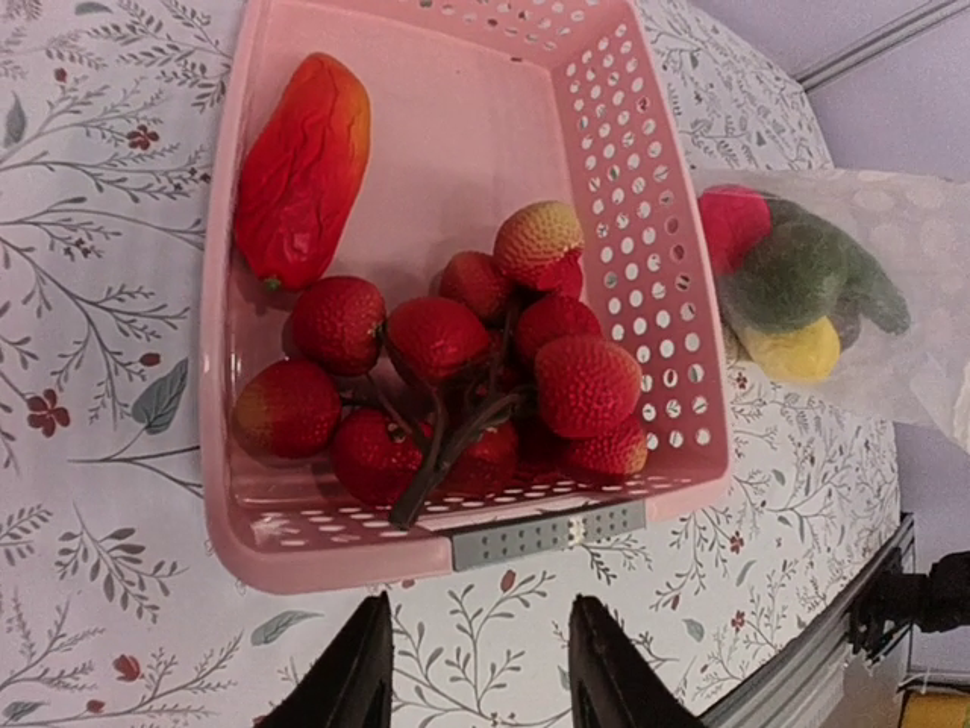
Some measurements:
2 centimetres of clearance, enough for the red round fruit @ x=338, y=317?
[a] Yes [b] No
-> [b]
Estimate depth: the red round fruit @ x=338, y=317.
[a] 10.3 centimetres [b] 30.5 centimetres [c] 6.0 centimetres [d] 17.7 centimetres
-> [d]
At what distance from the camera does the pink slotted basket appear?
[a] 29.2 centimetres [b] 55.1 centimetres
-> [a]
